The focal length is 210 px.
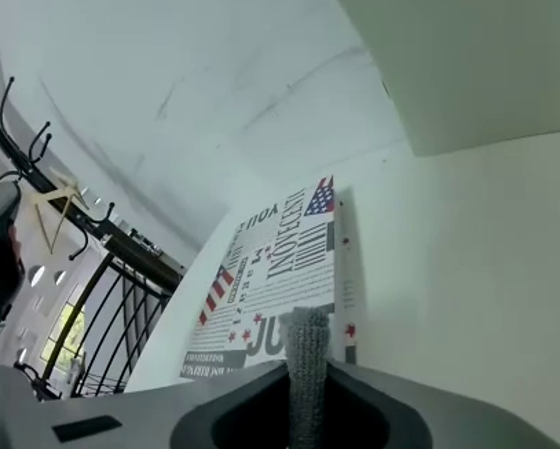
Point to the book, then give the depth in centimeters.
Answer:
[271,272], 19.0 centimeters

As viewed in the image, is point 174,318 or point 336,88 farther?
point 174,318

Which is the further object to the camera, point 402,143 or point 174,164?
point 174,164

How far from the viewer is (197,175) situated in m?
0.54

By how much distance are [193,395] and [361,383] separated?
6.5cm

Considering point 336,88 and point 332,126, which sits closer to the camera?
point 336,88

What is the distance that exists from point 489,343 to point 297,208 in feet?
0.69

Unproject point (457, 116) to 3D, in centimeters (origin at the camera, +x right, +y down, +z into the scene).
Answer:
(17.9, -12.3, 16.8)

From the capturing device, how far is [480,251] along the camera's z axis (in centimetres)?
10.5

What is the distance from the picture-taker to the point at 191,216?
72.5cm

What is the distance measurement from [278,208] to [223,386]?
22.6 centimetres

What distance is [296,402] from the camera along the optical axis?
7.0 cm

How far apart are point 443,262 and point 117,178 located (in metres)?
1.01

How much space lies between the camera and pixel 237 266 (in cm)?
24.4

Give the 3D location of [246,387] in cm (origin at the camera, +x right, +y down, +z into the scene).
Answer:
(-1.4, 6.1, 6.5)

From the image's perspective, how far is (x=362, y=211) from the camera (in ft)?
0.72

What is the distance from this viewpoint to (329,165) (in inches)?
14.13

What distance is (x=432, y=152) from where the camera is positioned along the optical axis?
0.21 meters
